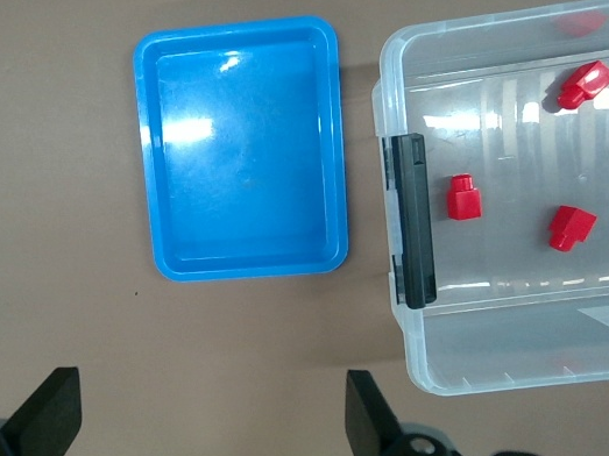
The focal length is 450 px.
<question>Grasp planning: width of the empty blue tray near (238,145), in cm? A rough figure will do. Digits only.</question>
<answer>27</answer>
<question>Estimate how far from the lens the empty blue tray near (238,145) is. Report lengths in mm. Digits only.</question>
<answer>618</answer>
